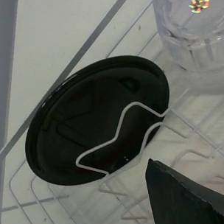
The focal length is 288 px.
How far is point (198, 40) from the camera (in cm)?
20.3
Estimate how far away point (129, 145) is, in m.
0.296
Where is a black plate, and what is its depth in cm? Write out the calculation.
Position in the image: (96, 121)
Edge pixels: (35, 174), (159, 68)
Size in pixels = √((159 − 35)² + (174 − 68)²) = 163 px
Actual size ≈ 14.3 cm
Depth = focal length × actual size / size in pixels = 288 × 14.3 / 163 = 25.3 cm
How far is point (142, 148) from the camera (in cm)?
31.8
